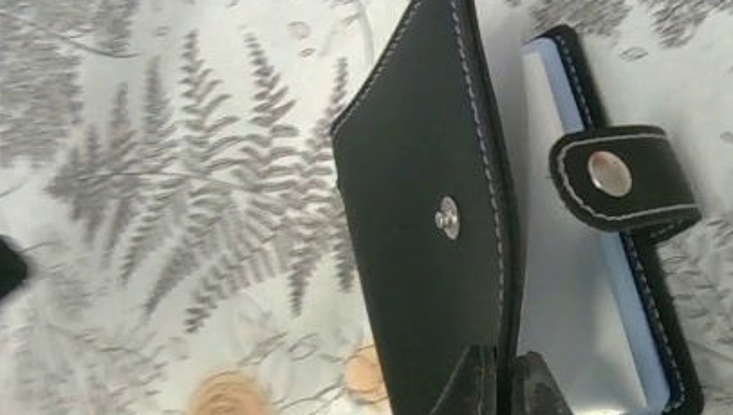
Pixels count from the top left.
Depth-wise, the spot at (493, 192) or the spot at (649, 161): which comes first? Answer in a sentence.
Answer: I'd say the spot at (493, 192).
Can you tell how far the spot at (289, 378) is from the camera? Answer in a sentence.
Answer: The camera is 23.2 cm from the spot at (289, 378).
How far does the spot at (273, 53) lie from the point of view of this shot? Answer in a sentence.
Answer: I'd estimate 26.5 cm.
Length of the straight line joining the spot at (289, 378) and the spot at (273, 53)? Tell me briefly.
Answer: Straight line: 10.4 cm.
